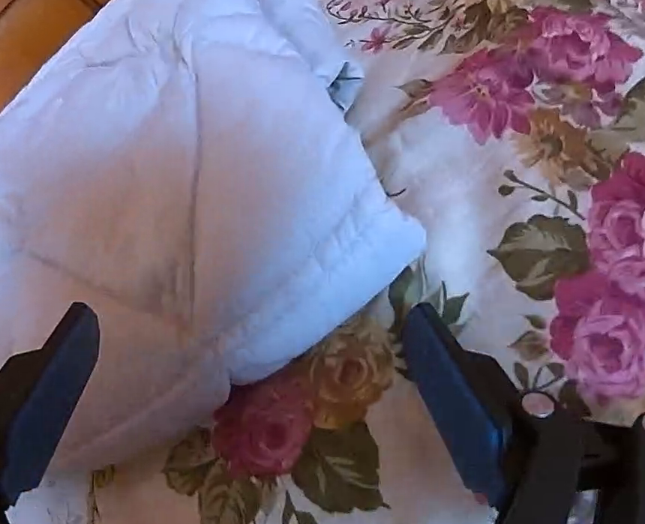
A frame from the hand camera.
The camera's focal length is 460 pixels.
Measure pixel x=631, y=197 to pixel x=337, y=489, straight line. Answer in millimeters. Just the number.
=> 111
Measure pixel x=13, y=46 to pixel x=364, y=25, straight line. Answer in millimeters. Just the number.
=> 539
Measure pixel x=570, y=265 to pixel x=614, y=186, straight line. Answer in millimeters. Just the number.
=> 28
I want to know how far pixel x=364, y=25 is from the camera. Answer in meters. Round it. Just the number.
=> 0.21
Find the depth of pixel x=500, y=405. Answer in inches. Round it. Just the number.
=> 3
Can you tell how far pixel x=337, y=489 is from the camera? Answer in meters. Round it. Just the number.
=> 0.11
